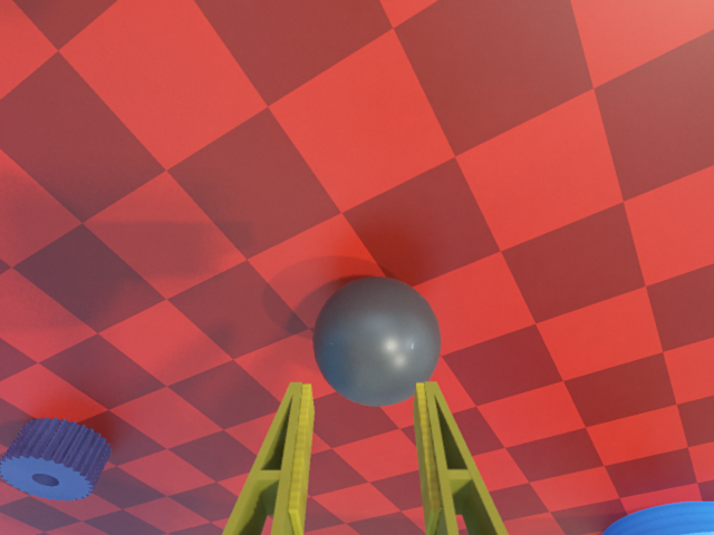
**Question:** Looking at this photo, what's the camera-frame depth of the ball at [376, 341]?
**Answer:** 0.139 m

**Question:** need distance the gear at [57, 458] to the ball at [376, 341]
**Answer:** 0.194 m

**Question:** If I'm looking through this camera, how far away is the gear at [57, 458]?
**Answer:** 0.227 m

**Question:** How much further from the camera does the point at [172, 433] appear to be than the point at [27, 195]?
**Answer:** 0.089 m

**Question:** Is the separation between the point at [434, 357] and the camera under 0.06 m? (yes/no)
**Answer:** no

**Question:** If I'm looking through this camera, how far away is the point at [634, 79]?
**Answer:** 0.126 m

